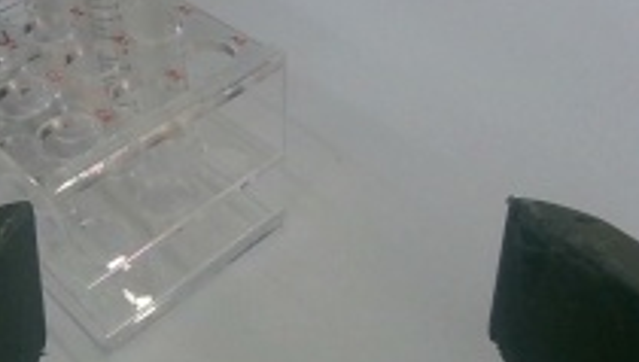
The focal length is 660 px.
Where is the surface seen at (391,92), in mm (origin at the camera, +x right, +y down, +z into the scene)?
(29, -37, 298)

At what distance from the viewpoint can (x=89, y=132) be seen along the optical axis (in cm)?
16.9

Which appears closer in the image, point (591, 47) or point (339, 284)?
point (339, 284)

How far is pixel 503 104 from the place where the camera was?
29.5 cm

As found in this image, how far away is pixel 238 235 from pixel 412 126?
9.2 centimetres

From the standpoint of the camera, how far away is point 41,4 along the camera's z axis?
0.211 m

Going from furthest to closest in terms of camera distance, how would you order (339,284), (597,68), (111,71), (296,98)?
(597,68), (296,98), (339,284), (111,71)

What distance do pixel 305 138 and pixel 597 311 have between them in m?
0.196

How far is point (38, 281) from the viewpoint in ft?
0.306

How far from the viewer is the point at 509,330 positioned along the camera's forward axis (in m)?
0.102

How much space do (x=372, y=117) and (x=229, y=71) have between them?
10.9cm

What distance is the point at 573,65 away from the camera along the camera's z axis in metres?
0.317

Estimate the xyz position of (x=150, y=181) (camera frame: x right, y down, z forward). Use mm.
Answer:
(-54, 0, 208)

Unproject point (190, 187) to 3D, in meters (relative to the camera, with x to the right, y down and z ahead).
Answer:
(-0.042, 0.002, 0.209)

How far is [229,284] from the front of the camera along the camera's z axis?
22.1 centimetres

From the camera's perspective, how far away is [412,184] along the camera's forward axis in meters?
0.260

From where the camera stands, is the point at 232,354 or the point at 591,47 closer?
the point at 232,354

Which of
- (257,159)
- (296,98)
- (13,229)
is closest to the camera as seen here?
(13,229)

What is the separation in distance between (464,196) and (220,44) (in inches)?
4.38

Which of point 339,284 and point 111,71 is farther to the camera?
point 339,284

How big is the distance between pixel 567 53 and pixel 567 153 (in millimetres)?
68

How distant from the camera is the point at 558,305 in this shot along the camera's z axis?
0.092m

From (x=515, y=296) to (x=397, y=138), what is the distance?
180 mm
